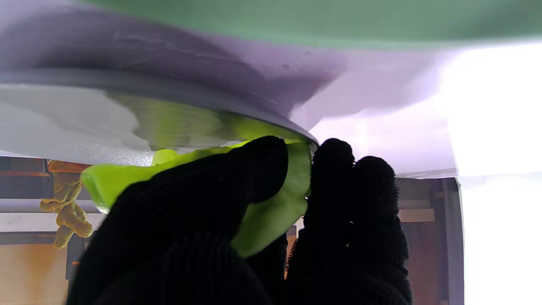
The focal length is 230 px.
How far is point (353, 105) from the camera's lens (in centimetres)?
11.1

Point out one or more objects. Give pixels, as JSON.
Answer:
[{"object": "lettuce leaf", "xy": [271, 220]}]

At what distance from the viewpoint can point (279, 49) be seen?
0.071 m

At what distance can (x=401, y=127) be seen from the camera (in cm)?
14.5

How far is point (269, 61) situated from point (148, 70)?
4.2cm

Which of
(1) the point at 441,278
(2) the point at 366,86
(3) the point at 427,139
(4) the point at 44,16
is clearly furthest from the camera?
(1) the point at 441,278

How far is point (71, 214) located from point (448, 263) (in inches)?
28.01

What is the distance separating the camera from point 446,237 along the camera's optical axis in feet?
1.650

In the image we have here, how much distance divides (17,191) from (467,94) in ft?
1.516

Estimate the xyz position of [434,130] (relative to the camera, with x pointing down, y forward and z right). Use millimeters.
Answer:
(-19, 152, 114)

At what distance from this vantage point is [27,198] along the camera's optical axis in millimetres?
301

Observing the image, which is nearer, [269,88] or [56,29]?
[56,29]

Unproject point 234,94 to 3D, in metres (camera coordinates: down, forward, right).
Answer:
(-0.026, 0.094, -0.011)

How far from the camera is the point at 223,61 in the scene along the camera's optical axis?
0.076m

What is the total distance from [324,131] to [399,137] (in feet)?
0.203

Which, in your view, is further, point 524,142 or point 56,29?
point 524,142

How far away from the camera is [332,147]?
11.1cm

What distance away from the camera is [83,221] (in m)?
0.316
